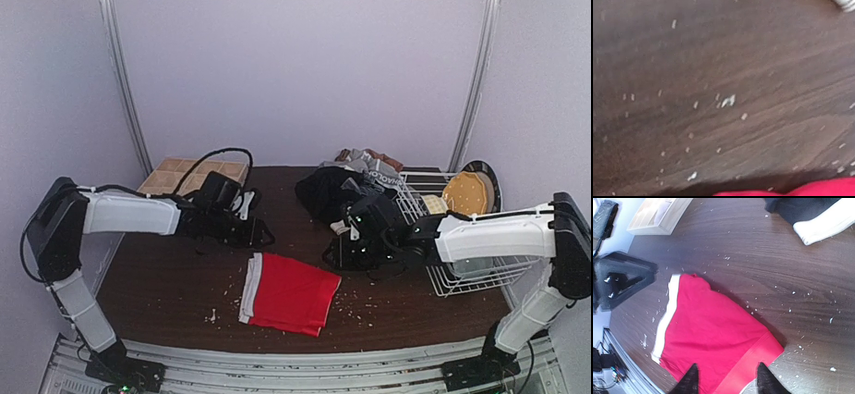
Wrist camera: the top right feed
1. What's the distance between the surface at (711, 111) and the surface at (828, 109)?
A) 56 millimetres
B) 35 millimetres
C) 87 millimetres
C
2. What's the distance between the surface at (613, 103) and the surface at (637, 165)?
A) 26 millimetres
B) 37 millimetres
B
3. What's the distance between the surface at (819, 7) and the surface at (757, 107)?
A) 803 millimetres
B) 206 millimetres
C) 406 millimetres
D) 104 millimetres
D
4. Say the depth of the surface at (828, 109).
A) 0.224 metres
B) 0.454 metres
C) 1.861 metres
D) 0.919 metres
A
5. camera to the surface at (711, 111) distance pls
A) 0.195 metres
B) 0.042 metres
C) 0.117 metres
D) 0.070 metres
A
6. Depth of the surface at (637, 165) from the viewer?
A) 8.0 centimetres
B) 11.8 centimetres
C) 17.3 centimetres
C
